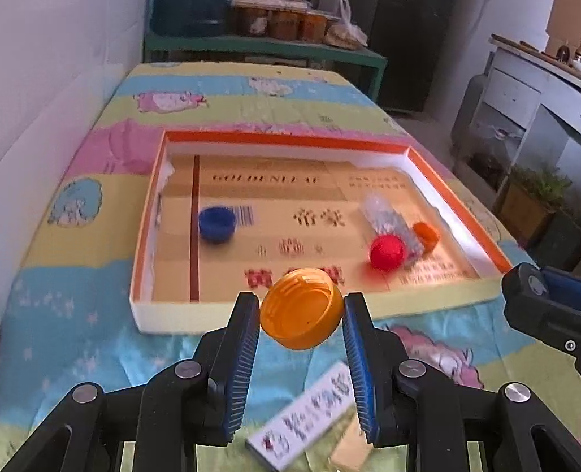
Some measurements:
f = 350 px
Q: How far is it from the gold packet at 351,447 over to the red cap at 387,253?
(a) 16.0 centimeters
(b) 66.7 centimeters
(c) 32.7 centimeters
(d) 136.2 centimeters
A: a
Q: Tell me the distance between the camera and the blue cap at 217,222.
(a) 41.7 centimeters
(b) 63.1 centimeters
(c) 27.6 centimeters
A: c
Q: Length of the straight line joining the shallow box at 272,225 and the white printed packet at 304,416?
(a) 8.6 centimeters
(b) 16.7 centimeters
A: b
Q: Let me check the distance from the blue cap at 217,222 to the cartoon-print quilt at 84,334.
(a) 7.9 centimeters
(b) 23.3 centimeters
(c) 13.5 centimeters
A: c
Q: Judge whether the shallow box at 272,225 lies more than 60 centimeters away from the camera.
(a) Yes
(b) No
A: b
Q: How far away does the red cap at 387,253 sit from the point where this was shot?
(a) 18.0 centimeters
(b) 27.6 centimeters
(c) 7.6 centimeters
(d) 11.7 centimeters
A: b
